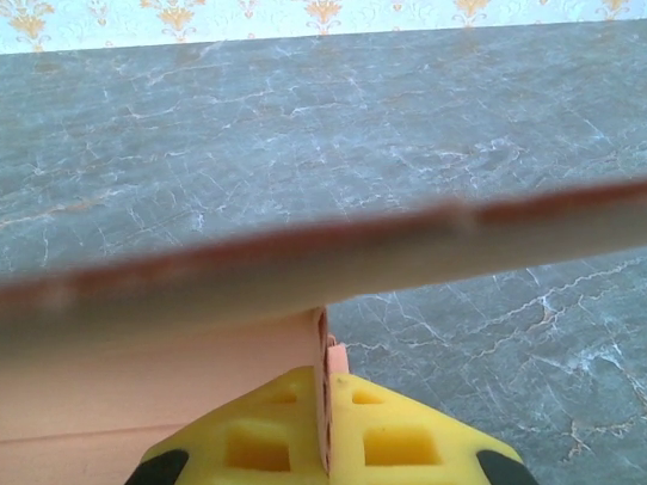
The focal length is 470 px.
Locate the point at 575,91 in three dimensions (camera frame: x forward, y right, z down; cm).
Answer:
(34.5, 19.2, -11.5)

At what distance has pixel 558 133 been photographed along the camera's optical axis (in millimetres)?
303

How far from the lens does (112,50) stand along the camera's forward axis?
1.456 feet

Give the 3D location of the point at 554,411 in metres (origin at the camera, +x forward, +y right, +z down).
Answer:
(0.170, 0.084, 0.061)

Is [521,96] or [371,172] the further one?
[521,96]

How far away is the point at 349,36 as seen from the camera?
0.445 meters

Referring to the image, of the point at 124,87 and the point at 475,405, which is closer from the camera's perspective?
the point at 475,405

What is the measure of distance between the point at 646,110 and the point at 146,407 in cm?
36.2

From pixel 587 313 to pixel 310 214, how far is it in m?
0.141

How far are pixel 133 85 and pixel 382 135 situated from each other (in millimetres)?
221

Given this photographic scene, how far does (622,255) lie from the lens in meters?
0.223

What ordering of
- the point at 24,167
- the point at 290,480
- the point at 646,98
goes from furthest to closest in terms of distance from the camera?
the point at 646,98 → the point at 24,167 → the point at 290,480

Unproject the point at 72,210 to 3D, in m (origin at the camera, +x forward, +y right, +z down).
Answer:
(0.267, -0.144, -0.018)

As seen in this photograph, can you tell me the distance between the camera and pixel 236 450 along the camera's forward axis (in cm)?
7.1

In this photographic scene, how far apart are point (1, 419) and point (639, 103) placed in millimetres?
408

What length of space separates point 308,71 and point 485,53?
0.158 meters

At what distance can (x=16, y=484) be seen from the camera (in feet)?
0.484

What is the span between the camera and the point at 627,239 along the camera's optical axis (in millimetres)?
229

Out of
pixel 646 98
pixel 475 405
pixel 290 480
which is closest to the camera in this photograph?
pixel 290 480

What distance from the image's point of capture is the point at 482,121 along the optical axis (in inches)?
12.55

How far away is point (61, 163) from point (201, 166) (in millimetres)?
95

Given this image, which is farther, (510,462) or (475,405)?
(475,405)

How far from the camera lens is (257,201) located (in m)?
0.265
